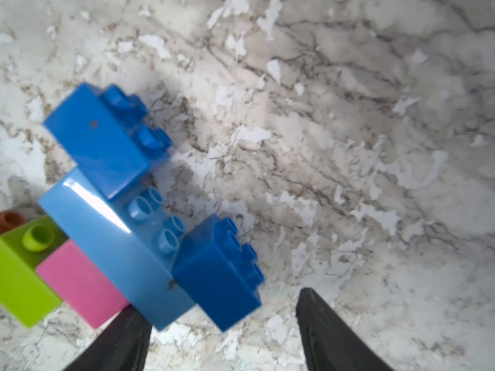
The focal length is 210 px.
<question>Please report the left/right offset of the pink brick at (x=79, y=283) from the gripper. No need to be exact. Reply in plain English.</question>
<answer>It comes to 2 inches left.</answer>
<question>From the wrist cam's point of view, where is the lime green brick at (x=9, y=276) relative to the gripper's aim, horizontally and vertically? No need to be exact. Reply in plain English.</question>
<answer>Go 3 inches left and 1 inch up.</answer>
